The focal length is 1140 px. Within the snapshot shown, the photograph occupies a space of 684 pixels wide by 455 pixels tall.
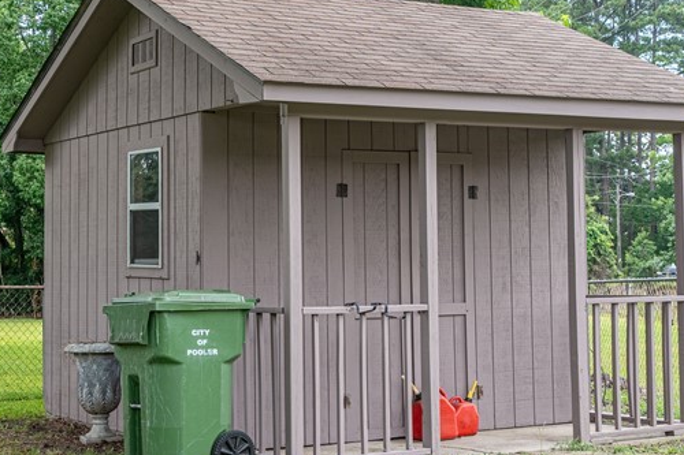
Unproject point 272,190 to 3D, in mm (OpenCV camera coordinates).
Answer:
(-520, -275, 8493)

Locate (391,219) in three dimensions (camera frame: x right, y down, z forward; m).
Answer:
(0.39, -0.06, 9.04)

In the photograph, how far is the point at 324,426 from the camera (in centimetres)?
852

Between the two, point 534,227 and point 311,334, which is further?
point 534,227

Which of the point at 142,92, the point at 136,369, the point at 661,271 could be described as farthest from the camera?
the point at 661,271

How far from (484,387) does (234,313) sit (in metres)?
2.83

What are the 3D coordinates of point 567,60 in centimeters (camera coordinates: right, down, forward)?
(184, -137, 955)

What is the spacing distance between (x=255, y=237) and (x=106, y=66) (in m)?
2.34

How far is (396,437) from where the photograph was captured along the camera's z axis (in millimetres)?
8825

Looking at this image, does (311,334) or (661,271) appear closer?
(311,334)

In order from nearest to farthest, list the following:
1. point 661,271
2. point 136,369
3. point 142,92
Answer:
1. point 136,369
2. point 142,92
3. point 661,271

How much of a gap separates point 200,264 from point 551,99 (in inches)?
111

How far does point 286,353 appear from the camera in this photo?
7.53 meters

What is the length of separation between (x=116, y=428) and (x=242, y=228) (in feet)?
7.18

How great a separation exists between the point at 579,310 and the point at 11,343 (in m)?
13.0

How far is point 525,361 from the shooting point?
383 inches

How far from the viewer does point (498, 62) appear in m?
8.94

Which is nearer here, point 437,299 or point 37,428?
point 437,299

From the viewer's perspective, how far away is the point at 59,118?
10572 mm

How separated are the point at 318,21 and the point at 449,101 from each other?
163cm

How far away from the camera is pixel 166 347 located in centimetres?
719

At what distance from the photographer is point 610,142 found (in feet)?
190

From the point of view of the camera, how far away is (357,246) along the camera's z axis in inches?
349
